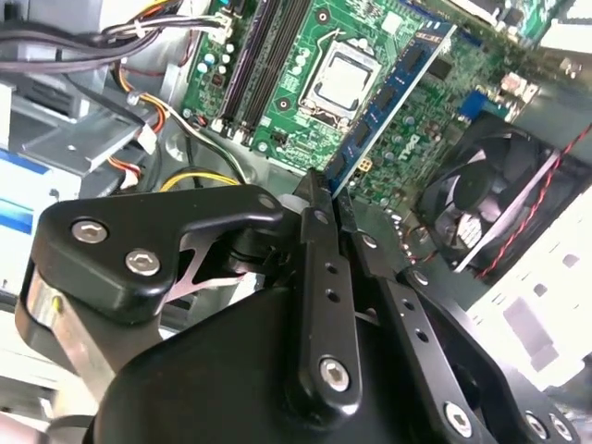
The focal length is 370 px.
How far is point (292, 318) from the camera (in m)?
0.080
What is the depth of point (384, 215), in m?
0.372
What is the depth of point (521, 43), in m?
0.230
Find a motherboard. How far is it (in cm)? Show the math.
Position in the image: (290, 88)
Endpoints: (183, 104), (526, 104)
Size in the image = 526 - 183 = 343 px
Physical size ≈ 28.1 cm
Depth = focal length × physical size / size in the image = 370 × 28.1 / 343 = 30.3 cm
